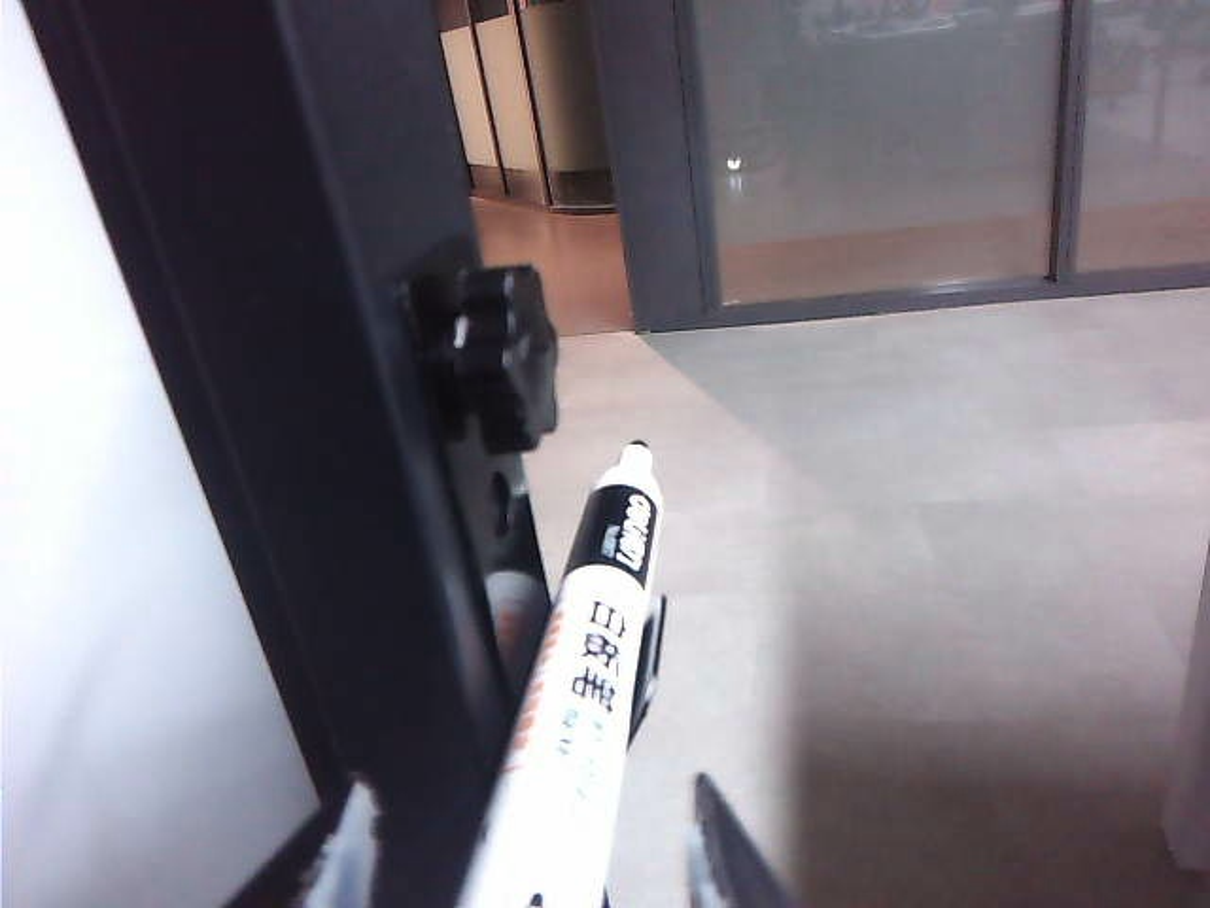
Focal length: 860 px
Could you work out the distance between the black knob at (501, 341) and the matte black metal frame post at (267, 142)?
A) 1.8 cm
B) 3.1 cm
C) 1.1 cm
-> B)
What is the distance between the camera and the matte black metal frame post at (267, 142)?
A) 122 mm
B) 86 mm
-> B)
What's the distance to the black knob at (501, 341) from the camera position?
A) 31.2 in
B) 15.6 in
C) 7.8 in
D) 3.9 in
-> D)
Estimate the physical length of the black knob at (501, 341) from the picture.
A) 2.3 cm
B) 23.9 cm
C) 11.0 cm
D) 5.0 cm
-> A)
